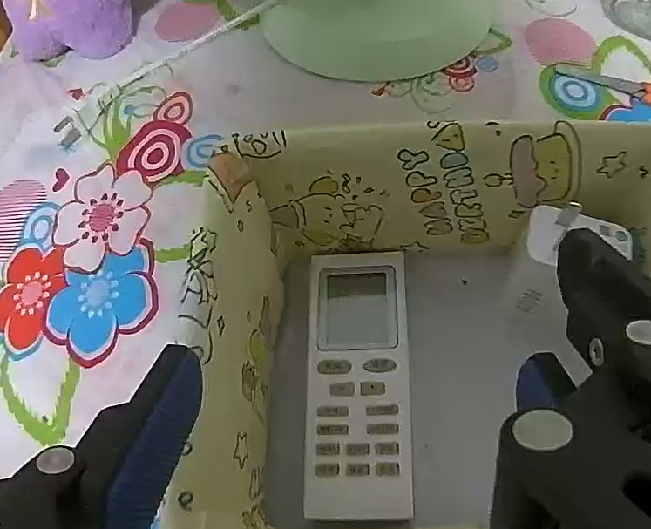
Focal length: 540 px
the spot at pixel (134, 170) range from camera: 33 centimetres
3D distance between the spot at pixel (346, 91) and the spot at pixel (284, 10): 9 centimetres
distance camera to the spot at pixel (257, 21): 38 centimetres
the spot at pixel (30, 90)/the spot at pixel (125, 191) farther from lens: the spot at pixel (30, 90)
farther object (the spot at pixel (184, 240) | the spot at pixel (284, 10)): the spot at pixel (284, 10)
